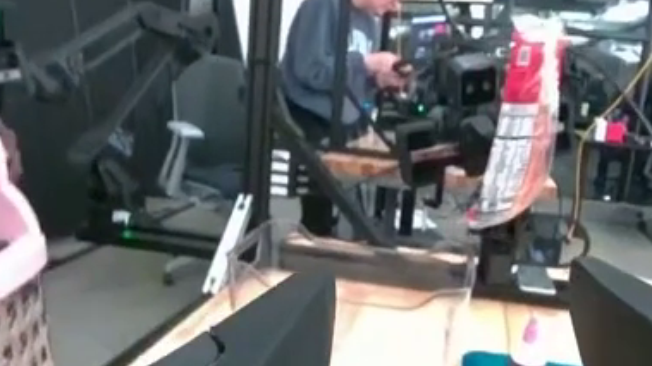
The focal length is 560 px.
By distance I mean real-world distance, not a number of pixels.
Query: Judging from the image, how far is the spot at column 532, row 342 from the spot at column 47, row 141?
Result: roughly 127.1 inches
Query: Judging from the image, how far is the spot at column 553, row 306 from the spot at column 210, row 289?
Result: roughly 18.4 inches
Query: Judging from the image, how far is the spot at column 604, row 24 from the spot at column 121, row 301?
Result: roughly 155.7 inches
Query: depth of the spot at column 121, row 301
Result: roughly 105.1 inches
